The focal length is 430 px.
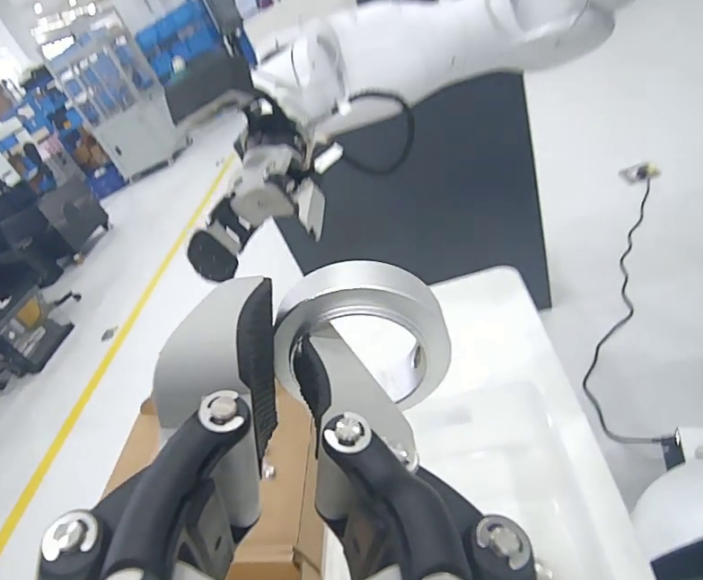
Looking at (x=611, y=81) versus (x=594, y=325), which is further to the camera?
(x=611, y=81)

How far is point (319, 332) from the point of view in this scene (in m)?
0.124

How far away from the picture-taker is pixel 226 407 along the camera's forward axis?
0.262 feet

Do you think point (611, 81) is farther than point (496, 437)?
Yes

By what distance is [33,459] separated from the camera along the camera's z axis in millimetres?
1889

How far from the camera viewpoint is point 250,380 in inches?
3.96

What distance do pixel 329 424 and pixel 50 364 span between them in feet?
10.755

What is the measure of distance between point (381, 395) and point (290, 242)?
4.347 ft

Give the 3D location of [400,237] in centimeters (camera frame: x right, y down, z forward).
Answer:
(15.0, -16.1, 138.4)

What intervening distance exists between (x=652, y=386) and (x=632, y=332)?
0.673ft

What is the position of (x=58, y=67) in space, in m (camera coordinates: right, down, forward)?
(-3.667, -2.840, 5.016)

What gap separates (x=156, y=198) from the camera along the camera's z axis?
188.68 inches

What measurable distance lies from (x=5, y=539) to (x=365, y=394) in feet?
7.558

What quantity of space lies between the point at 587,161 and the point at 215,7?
5815mm

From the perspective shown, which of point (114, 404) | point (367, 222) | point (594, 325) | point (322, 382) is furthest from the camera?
point (114, 404)

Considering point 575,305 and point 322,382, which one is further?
point 575,305

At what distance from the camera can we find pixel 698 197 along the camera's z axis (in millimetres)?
1747

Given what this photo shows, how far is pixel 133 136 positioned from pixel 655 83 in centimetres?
549.1

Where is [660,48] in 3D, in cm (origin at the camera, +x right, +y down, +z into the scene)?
(192.9, -151.3, 292.4)

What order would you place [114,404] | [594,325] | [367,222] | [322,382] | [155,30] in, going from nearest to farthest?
1. [322,382]
2. [367,222]
3. [594,325]
4. [114,404]
5. [155,30]

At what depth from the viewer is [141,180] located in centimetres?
586.8

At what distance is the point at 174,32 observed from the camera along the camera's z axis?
5.597 m

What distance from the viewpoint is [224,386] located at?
3.52 inches
